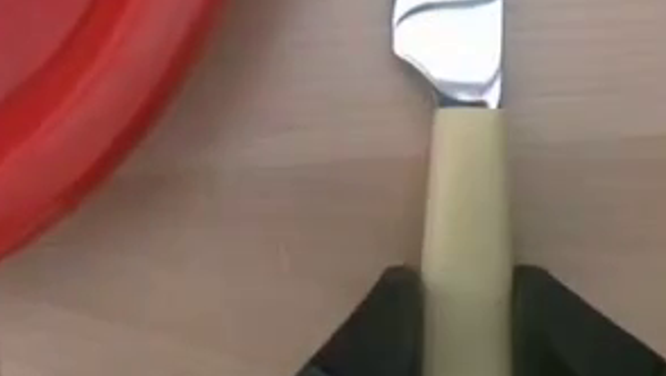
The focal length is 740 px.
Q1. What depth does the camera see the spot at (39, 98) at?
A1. 9.5 cm

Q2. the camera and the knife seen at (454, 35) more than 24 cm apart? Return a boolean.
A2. False

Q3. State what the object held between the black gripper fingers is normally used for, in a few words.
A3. Cutting or spreading food

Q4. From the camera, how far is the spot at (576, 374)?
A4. 7.2 cm

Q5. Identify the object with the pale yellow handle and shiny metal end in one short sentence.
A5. It is a table knife.

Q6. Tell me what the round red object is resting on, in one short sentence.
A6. The round red object is on a light brown, wood-grained surface.

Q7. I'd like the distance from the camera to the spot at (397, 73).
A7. 9.9 cm

